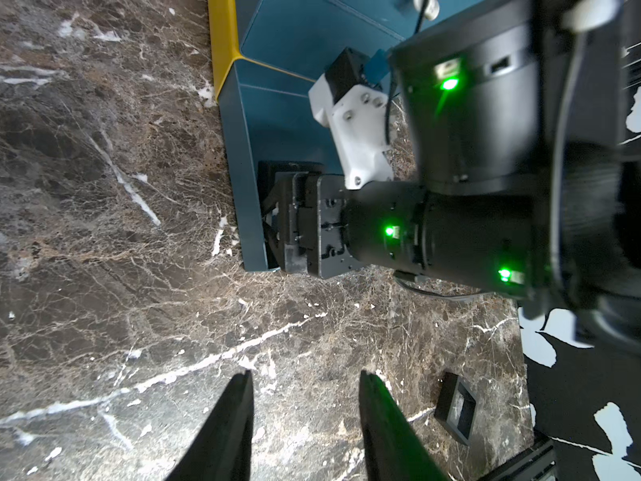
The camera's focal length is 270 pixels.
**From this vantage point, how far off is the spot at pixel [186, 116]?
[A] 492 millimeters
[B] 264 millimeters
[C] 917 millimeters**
[B] 264 millimeters

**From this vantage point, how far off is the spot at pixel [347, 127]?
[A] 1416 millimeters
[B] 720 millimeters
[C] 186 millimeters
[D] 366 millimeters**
[C] 186 millimeters

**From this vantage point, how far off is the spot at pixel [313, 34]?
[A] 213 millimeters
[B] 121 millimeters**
[A] 213 millimeters

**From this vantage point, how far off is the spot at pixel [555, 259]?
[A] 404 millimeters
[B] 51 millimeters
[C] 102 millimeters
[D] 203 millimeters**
[C] 102 millimeters

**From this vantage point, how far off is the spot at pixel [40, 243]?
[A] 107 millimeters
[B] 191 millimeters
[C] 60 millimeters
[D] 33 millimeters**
[B] 191 millimeters

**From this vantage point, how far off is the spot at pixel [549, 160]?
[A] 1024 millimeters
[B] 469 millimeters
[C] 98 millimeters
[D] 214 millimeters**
[C] 98 millimeters

